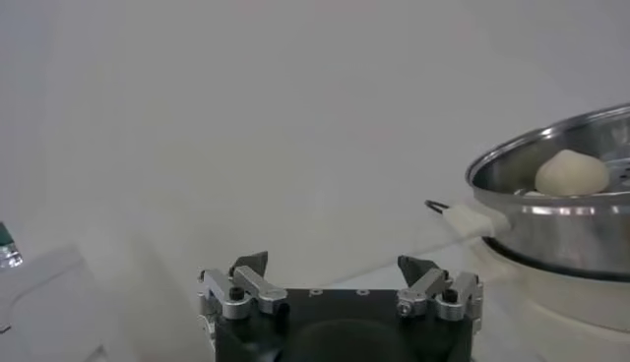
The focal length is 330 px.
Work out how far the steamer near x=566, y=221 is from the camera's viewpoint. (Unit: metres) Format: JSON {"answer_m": 0.258}
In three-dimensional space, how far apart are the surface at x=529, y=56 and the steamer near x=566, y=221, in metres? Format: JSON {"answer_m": 0.486}
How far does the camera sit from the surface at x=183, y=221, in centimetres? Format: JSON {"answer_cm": 67.2}
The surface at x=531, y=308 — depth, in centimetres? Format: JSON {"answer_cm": 33.3}
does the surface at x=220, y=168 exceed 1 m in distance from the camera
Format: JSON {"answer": false}
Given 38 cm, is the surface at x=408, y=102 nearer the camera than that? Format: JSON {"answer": false}
